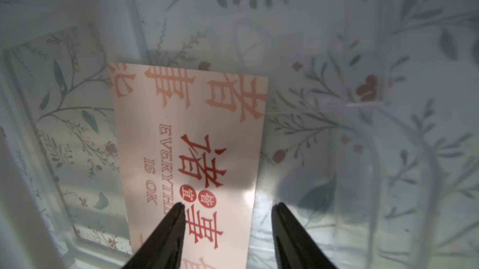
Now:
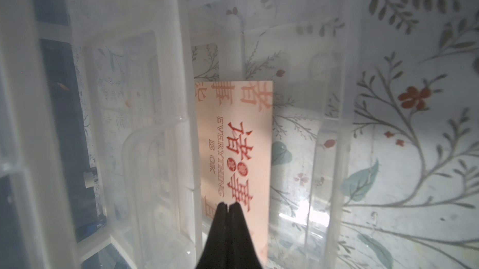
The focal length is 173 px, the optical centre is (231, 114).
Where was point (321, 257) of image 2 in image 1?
out of view
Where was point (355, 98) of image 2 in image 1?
[305, 96]
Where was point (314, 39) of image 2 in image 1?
[244, 12]
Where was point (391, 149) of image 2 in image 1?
[351, 157]
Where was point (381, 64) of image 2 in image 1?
[334, 45]
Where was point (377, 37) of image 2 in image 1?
[326, 6]
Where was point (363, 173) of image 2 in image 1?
[321, 189]
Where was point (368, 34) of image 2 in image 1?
[315, 1]
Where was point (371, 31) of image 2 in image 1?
out of view
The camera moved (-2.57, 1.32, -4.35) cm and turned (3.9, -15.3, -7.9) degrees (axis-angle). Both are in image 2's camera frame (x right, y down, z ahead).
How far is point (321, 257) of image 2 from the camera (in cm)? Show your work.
Same point in image 1: out of view, so can't triangulate
Estimated depth ≈ 14.1 cm
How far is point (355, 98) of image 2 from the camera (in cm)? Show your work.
Same point in image 1: (305, 96)
Lens distortion: small
With the camera's turn undone = (305, 96) rotated by (-3.9, 15.3, 7.9) degrees = (369, 121)
Disparity in y = 121 - 98 = 23 px
Pixels from centre = 121 - 114 = 7 px
Depth = (focal length · move down - pixels from centre · move ahead) / disparity = (173 · 1.32 - 7 · (-4.35)) / 23 = (228.36 - (-30.45)) / 23 = 258.81 / 23 = 11.3 cm
